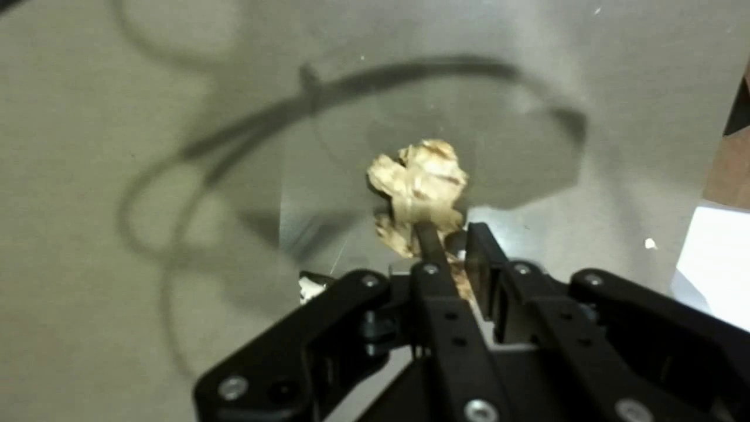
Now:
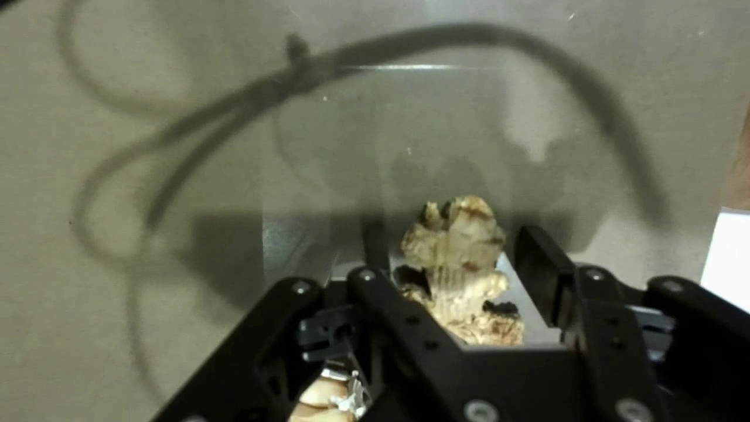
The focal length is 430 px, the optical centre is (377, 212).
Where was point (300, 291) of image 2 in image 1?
on the gripper
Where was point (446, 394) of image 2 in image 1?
on the gripper
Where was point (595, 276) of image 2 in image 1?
on the gripper
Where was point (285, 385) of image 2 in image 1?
on the gripper
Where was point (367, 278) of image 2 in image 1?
on the gripper
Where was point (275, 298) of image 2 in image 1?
on the gripper
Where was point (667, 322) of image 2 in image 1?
on the gripper
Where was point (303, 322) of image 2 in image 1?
on the gripper
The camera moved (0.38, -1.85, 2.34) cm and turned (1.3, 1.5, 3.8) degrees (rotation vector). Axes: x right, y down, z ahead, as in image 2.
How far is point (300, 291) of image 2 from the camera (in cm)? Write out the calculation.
In image 1: it moves with the camera, so can't triangulate
Estimated depth ≈ 11.5 cm
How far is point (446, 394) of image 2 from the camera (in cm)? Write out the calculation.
In image 1: it moves with the camera, so can't triangulate
Estimated depth ≈ 7.2 cm
